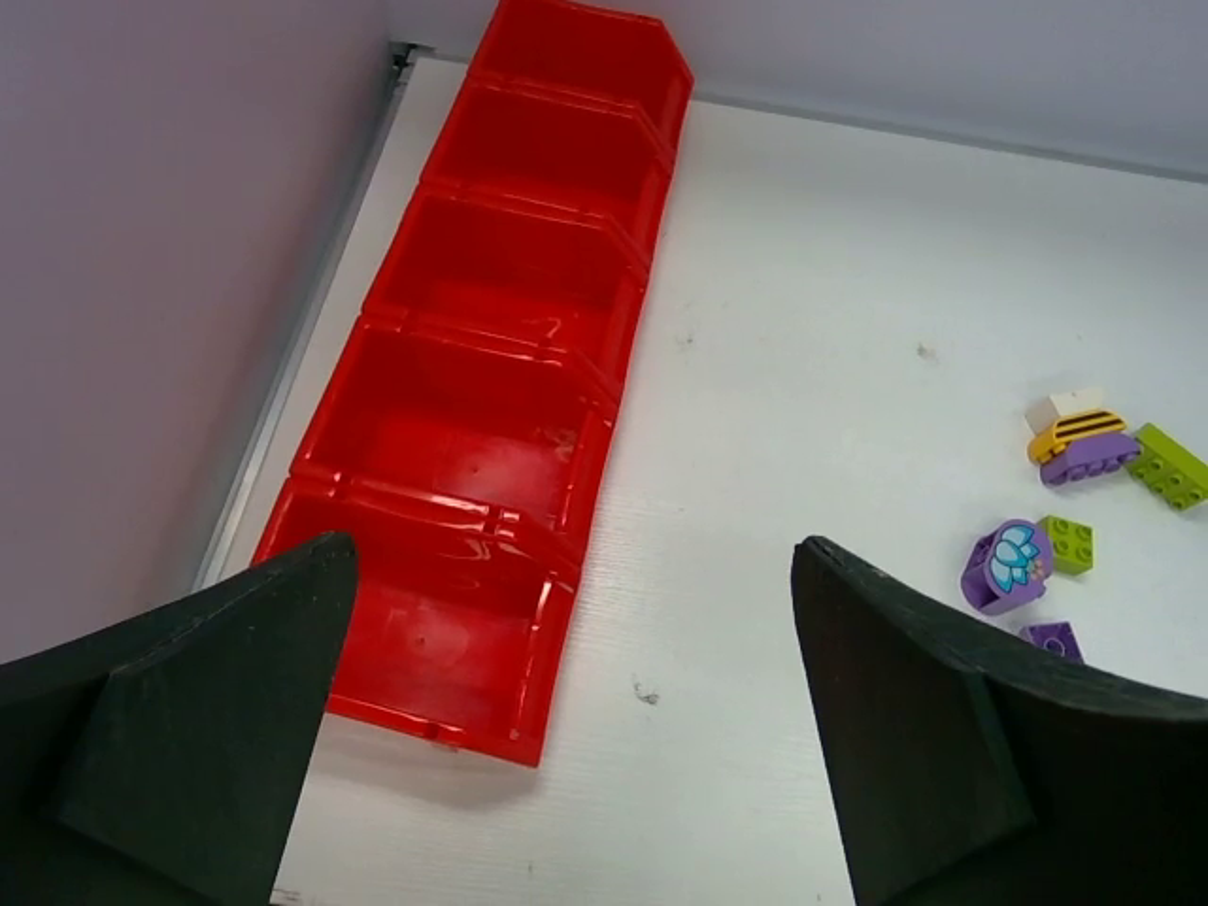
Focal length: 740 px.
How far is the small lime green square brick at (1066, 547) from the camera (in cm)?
51.2
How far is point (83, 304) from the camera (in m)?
0.380
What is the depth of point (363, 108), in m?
0.677
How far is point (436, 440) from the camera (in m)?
0.524
